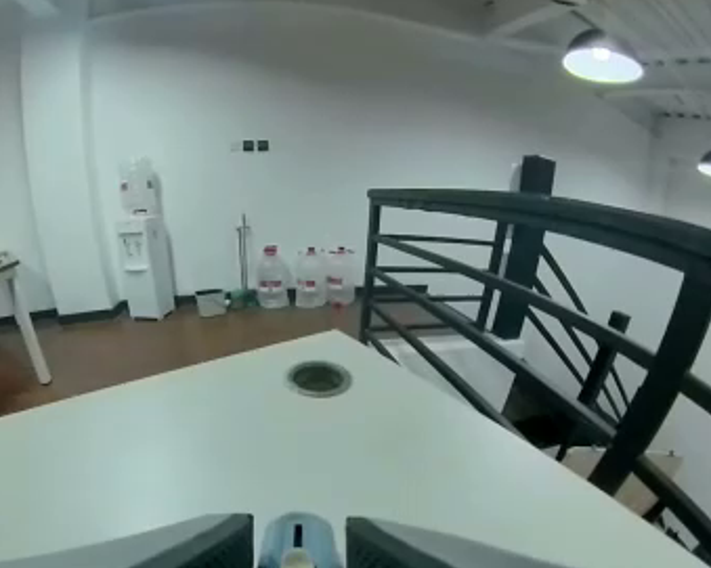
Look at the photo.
- camera-to-spot at <508, 269> minus camera-to-spot at <202, 378>?
(a) 329cm (b) 184cm
- b
- What depth would a depth sensor at the camera report for the spot at <345, 70>?
(a) 476cm (b) 257cm (c) 139cm
- b
- how far away is the spot at <315, 340> from the camera in this shot
(a) 296cm (b) 39cm (c) 150cm (d) 76cm
- b
- Tell me which of the spot at <200, 334> and the spot at <242, 187> is more distant from the lens.
(a) the spot at <200, 334> (b) the spot at <242, 187>
- b
- Measure the spot at <200, 334> to the spot at <561, 170>, straight line.
(a) 247cm (b) 410cm
- b
- What's the depth to the spot at <561, 170>?
(a) 1262cm (b) 661cm (c) 181cm (d) 346cm
- d
